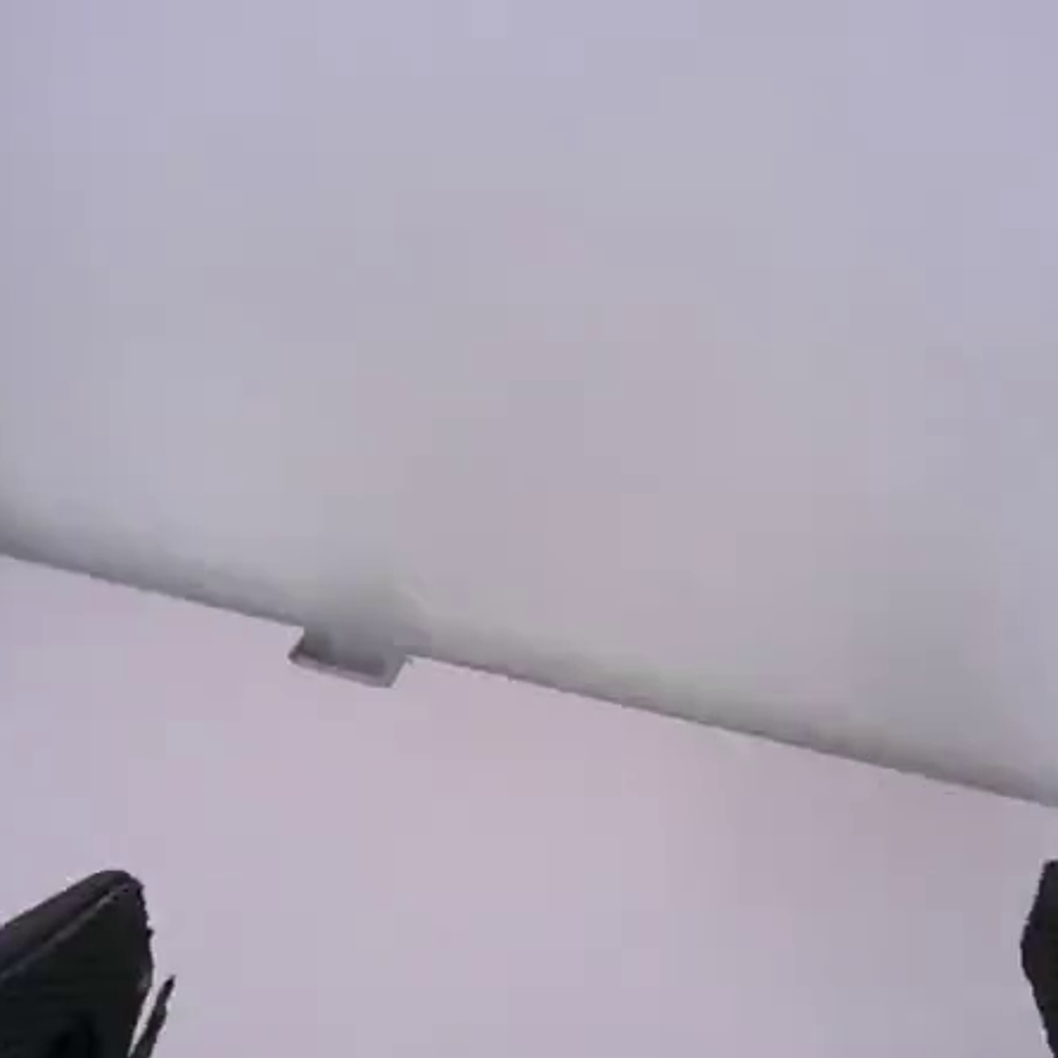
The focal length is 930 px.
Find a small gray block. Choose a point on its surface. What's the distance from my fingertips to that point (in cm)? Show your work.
Where the fingertips would meet: at (593, 921), depth ≈ 9.5 cm
Small gray block: at (354, 655), depth ≈ 55.8 cm
Forward = object depth - fingertip depth = 55.8 - 9.5 = 46.3 cm
Right of the fingertips ≈ -14.0 cm
Down from the fingertips ≈ 1.1 cm
Distance = √(forward² + right² + down²) = √(46.3² + (-14.0)² + 1.1²) = 48.4 cm
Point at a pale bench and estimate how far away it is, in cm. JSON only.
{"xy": [539, 902], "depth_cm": 43.6}
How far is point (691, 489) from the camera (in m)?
0.477
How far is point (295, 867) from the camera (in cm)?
43.6
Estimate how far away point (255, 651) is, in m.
0.549
